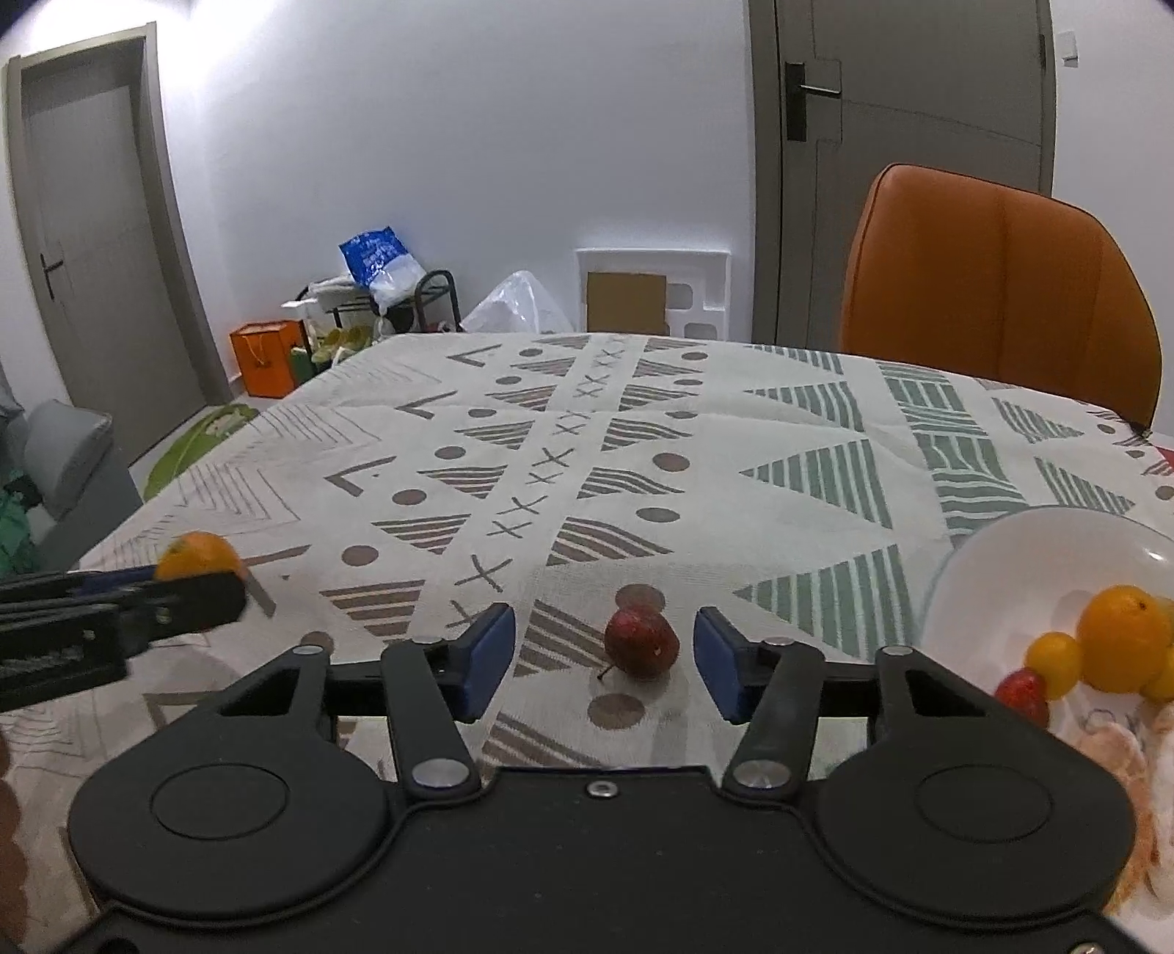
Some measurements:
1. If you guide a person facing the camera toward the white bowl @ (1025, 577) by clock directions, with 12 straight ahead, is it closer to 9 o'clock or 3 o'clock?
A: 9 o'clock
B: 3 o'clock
A
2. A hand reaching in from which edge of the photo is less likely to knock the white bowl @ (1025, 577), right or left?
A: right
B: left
B
